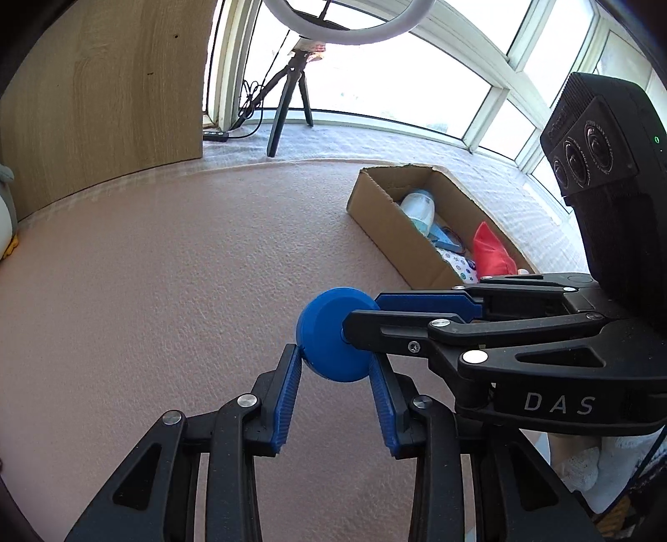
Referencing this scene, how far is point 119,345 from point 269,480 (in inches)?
6.35

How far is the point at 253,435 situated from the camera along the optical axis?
6.4 centimetres

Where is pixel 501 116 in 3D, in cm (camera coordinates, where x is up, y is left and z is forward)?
(75.3, -74.6, 78.0)

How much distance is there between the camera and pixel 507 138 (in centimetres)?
94.2

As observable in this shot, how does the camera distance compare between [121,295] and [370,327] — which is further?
[121,295]

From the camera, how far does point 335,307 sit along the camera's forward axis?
0.123m

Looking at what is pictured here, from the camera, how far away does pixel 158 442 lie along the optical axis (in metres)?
0.051

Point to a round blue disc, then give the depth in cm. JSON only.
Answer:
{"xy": [329, 340], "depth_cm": 11.8}

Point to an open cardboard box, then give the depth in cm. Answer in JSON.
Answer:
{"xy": [388, 225], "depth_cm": 27.3}

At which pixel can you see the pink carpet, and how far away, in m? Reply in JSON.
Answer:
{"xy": [167, 271], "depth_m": 0.208}

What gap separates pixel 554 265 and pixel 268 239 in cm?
69.1

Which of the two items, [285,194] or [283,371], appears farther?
[285,194]

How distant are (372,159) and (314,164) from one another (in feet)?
0.485

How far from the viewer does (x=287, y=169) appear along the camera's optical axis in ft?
1.171

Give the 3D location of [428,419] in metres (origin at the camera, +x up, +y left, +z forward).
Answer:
(-0.041, -0.029, 0.067)

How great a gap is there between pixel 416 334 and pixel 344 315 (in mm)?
41

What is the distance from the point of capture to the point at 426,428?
2.55 inches

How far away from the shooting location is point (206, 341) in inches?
7.29

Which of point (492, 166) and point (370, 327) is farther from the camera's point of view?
point (492, 166)

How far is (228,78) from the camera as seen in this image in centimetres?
30.9
